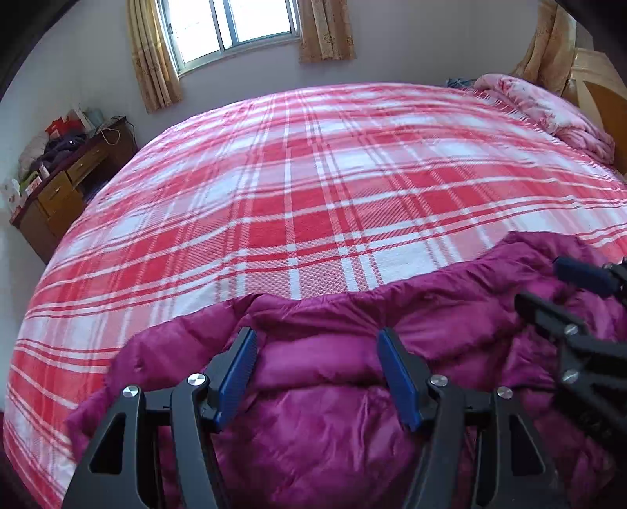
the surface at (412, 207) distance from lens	7.8in
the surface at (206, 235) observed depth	8.2in
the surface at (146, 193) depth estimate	12.6in
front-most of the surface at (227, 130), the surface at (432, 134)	the surface at (432, 134)
